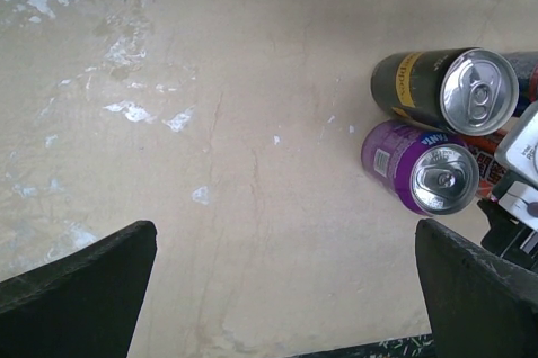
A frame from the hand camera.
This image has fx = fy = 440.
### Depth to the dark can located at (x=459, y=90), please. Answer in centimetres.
27.3 cm

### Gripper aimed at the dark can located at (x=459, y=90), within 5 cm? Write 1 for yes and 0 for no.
0

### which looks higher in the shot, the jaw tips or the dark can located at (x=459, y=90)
the dark can located at (x=459, y=90)

